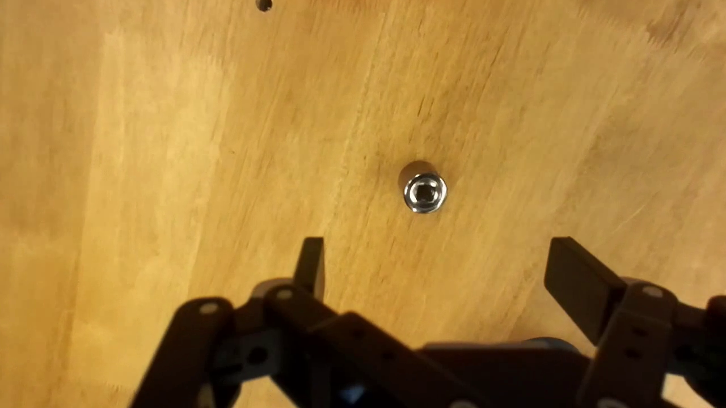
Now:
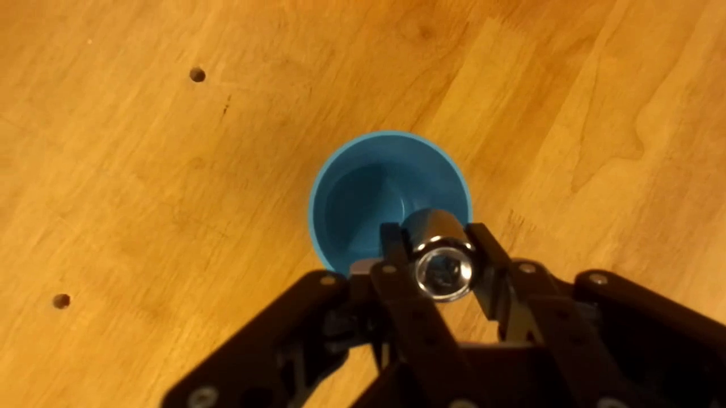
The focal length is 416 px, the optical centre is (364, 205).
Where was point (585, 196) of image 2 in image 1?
out of view
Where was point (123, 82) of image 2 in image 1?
out of view
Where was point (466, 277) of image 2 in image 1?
moved
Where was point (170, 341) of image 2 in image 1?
[378, 28]
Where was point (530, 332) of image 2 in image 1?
on the gripper
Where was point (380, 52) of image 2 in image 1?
out of view
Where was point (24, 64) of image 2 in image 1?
out of view
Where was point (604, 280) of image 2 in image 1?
on the gripper
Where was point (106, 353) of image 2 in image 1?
[320, 51]
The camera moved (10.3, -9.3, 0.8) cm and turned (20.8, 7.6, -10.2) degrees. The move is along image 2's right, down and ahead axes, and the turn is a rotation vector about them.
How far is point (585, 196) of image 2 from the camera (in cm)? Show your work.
Match in image 1: out of view, so can't triangulate
Depth by eye ≈ 28.3 cm
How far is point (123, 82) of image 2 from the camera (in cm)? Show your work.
Match in image 1: out of view, so can't triangulate
Depth by eye ≈ 25.2 cm
